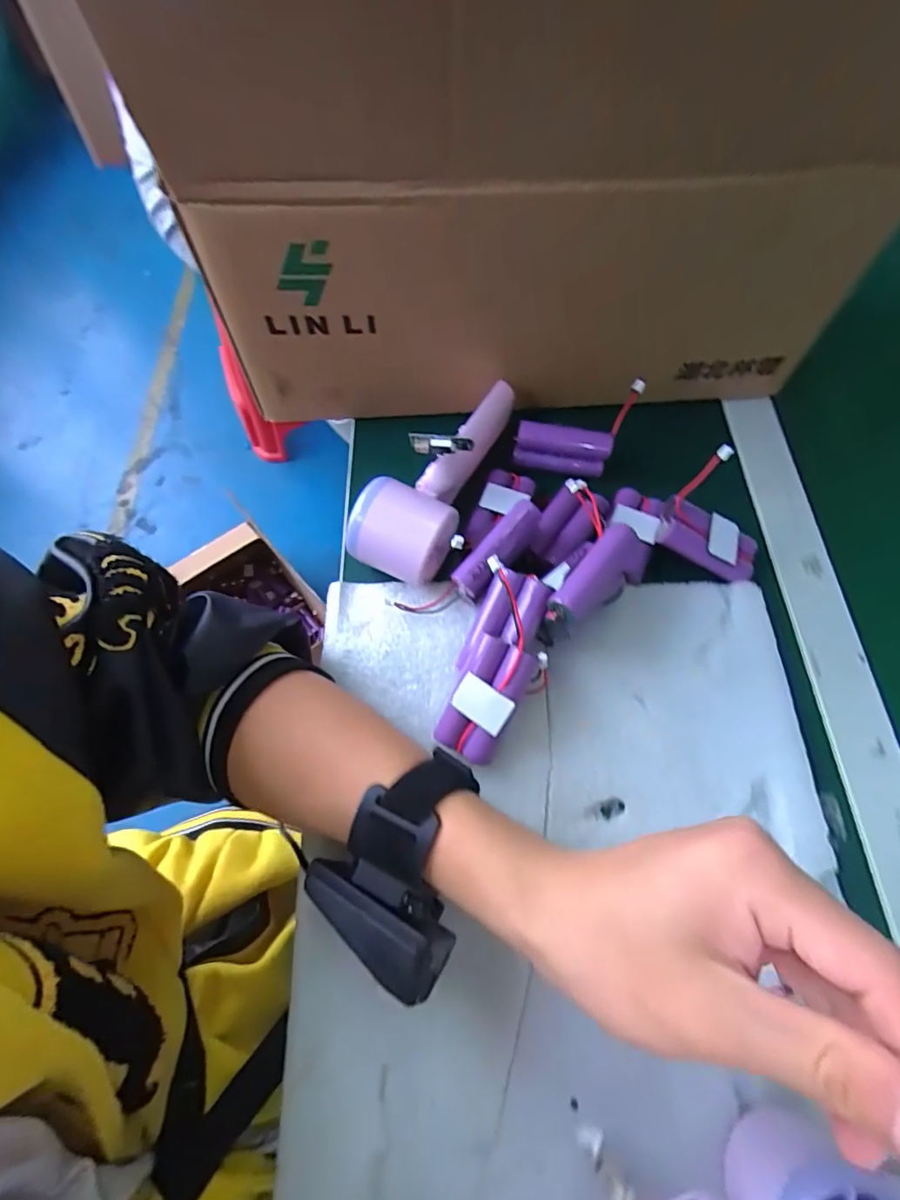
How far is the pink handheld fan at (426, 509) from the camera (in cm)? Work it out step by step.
Endpoints: (499, 381), (404, 584)
Real size: about 15.0 cm
Size in the image = sqrt((499 - 404)^2 + (584 - 381)^2) = 224 px
Focal length: about 520 px
Depth = focal length * real size / size in the image = 520 * 15.0 / 224 = 34.8 cm
